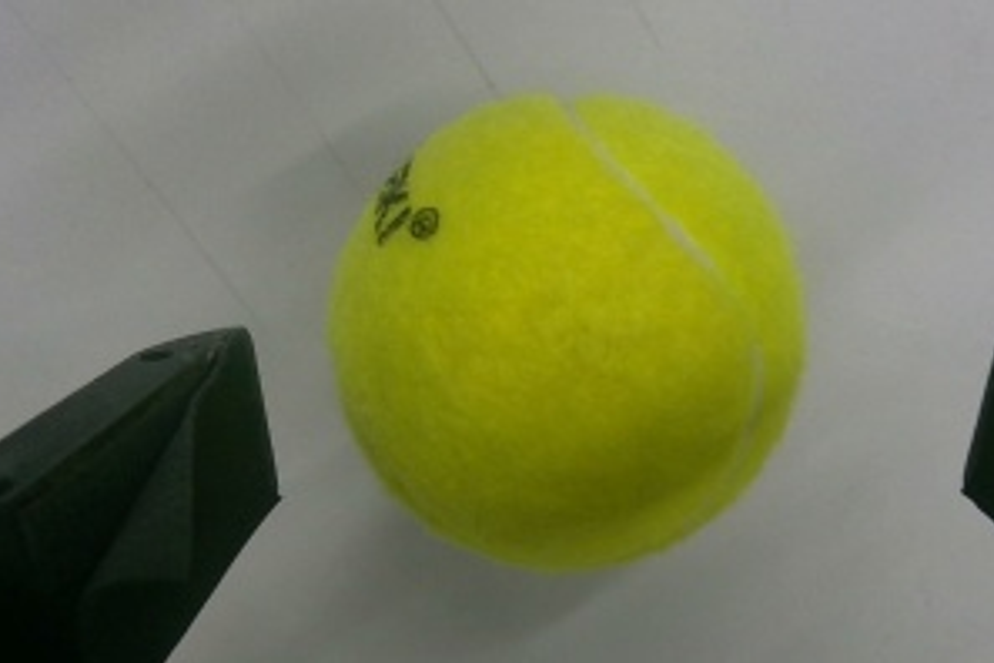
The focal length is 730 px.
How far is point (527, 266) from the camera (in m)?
0.076
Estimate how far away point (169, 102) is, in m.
0.123
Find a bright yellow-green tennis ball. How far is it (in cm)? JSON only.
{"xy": [567, 336], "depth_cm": 7.6}
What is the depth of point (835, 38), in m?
0.138
